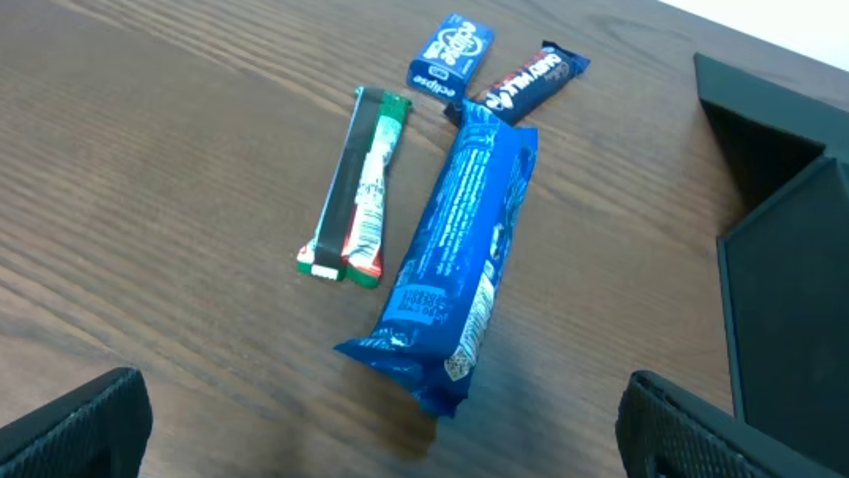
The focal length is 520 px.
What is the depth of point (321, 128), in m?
0.306
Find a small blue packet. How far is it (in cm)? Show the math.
Pixel: (448, 59)
Opposite edges: (426, 44), (475, 70)
Size in the image = sqrt((475 - 426)^2 + (70 - 44)^2) = 55 px
Real size ≈ 3.8 cm
Distance from the camera = focal length * real size / size in the image = 520 * 3.8 / 55 = 35.9 cm
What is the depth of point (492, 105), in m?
0.327
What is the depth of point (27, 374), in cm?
19.3
